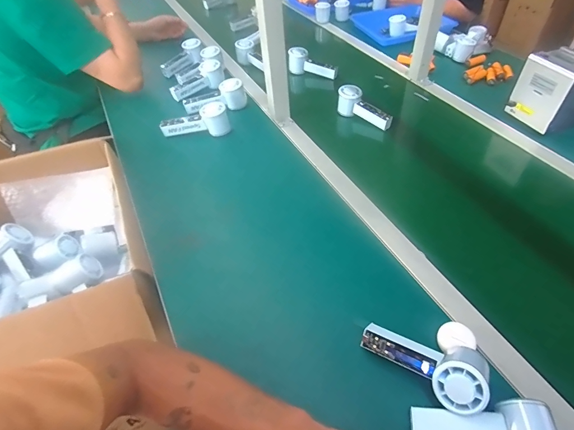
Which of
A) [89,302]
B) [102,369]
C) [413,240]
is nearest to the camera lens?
[102,369]

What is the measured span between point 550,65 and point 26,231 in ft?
3.761

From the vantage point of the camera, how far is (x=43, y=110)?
0.992 m

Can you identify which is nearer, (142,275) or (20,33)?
(142,275)

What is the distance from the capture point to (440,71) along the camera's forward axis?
1038 mm

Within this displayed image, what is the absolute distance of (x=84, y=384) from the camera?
303 mm

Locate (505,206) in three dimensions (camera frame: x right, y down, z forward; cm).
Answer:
(61.9, -2.3, 87.6)

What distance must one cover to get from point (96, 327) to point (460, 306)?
52.4 centimetres

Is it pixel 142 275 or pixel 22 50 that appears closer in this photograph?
pixel 142 275

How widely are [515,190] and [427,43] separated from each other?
1.520 ft

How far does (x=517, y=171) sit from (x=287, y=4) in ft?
3.507

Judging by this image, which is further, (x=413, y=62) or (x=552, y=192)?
(x=413, y=62)

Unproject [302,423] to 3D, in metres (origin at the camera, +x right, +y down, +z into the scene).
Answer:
(0.018, 0.217, 0.348)

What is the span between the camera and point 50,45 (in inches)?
34.50

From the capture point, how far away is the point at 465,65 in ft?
3.211

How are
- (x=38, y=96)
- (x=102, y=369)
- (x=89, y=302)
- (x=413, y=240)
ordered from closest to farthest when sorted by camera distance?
(x=102, y=369) < (x=89, y=302) < (x=38, y=96) < (x=413, y=240)

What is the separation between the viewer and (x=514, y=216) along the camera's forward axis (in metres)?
0.858

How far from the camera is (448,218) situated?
103.4 centimetres

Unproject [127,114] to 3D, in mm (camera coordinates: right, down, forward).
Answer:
(-407, -262, 926)

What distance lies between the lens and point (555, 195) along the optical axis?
2.481 ft

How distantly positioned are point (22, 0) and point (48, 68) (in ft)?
0.481

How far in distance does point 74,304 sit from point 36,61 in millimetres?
725

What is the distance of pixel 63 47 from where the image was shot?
0.874 meters
